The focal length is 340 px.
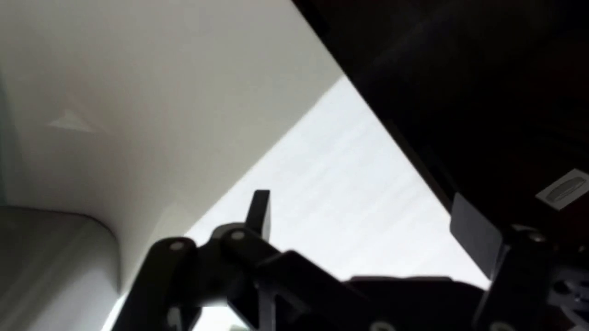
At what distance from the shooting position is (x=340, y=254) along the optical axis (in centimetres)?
36.9

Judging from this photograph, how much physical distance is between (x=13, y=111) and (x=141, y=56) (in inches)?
4.44

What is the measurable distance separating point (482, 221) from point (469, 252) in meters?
0.018

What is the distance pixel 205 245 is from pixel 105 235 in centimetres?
23.9

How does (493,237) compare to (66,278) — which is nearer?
(493,237)

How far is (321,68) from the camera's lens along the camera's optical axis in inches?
11.33

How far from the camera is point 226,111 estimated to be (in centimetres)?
29.2

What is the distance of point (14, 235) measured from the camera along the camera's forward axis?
0.265 metres

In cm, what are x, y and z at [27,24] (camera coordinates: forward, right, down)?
(25.0, -19.9, -10.5)

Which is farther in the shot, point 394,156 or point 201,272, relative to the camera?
point 394,156

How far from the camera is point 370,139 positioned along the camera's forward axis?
0.320 m

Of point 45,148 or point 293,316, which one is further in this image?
point 45,148

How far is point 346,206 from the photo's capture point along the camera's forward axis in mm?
346

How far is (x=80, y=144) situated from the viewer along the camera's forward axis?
288 mm

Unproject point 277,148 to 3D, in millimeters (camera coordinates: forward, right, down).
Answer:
(311, -17, -17)

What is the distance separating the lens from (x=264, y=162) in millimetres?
316

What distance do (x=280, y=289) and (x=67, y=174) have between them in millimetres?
290
